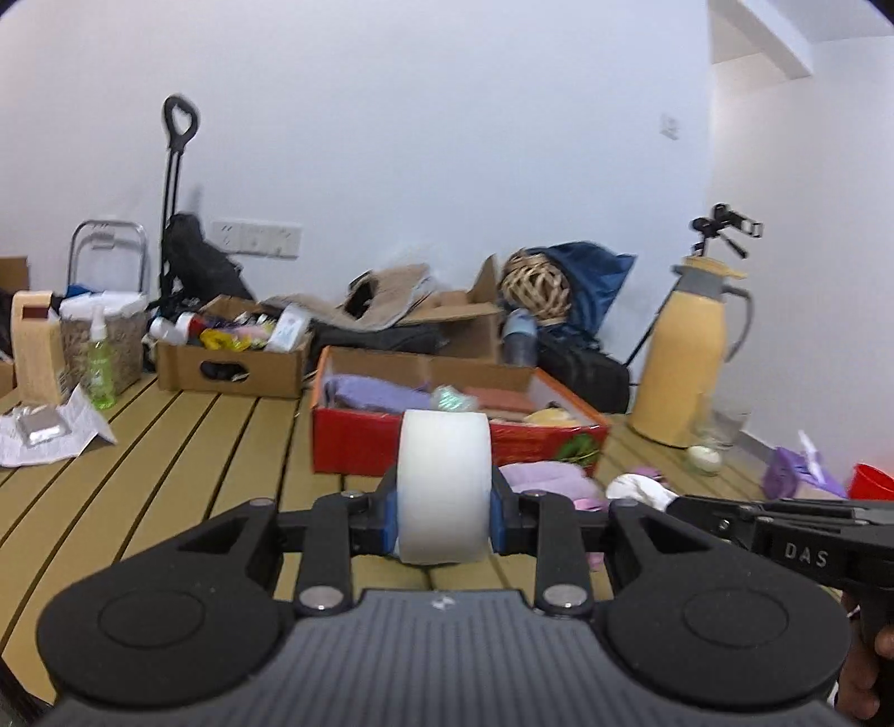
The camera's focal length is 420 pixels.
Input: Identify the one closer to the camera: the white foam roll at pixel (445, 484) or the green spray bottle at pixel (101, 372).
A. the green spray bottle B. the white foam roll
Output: B. the white foam roll
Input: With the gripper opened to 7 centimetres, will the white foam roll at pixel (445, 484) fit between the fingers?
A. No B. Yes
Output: B. Yes
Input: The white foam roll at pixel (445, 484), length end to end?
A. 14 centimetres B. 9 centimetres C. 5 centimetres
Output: C. 5 centimetres
